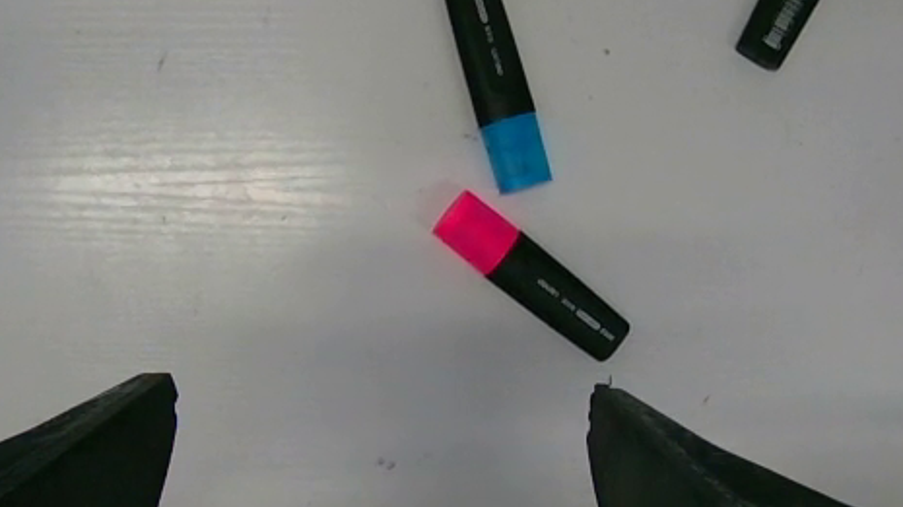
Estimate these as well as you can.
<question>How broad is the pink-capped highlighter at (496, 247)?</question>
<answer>Close to 2.7 cm.</answer>
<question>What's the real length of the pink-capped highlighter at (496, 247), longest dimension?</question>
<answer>Roughly 10.4 cm at its longest.</answer>
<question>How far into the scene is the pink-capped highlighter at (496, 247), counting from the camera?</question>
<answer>34.8 cm.</answer>
